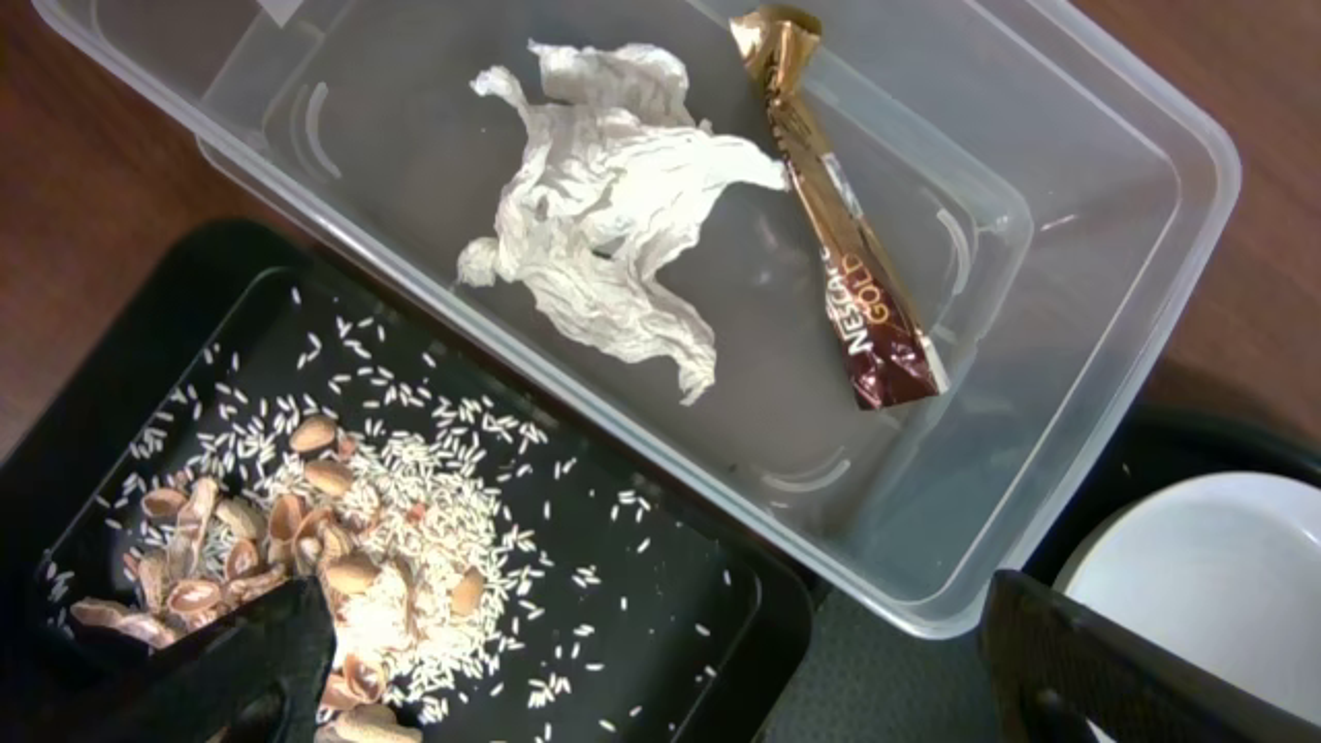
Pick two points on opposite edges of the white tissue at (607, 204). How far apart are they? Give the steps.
Physical size ≈ 11.3 cm
Edges: (547, 315), (683, 67)
Size in the image = √((683 − 547)² + (315 − 67)²) = 283 px
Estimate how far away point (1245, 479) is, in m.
0.293
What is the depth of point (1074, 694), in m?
0.075
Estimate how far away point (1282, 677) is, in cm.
31.0
